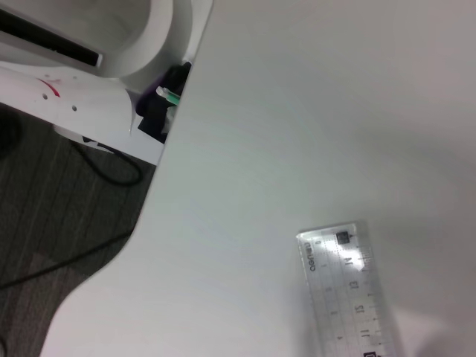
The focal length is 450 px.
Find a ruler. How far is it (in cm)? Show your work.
Position in the image: (349, 290)
Opposite edges: (313, 301), (380, 287)
Size in pixels = √((380 − 313)² + (301 − 287)²) = 68 px
True size ≈ 2.9 cm
Depth = focal length × true size ÷ size in pixels = 450 × 2.9 ÷ 68 = 19.2 cm
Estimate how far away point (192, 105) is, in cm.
20.7
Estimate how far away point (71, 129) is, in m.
0.819
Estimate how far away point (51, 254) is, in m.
1.130
